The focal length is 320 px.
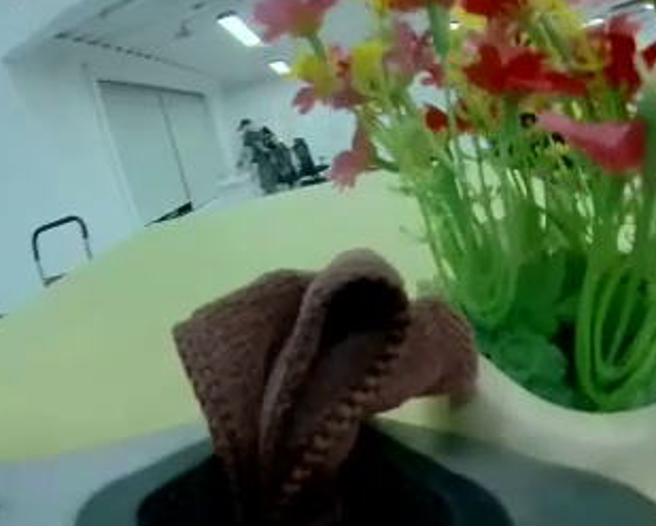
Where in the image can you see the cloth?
[308,344]

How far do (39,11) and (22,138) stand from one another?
109.8 centimetres

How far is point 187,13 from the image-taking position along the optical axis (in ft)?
9.165

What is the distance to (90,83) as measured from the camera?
107.73 inches

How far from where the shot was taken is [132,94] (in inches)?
144.69

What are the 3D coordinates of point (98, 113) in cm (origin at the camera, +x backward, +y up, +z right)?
(-290.0, 170.2, -258.4)

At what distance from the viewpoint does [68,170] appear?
2.514 metres

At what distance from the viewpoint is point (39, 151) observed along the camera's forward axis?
2.153 m

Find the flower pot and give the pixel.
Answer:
(614, 440)

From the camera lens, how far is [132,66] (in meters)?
3.435

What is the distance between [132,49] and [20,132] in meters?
2.094

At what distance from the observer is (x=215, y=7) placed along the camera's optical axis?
2.851 meters

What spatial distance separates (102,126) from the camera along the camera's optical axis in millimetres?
2971

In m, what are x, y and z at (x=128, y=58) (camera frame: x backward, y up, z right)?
(-3.347, 2.752, -2.635)
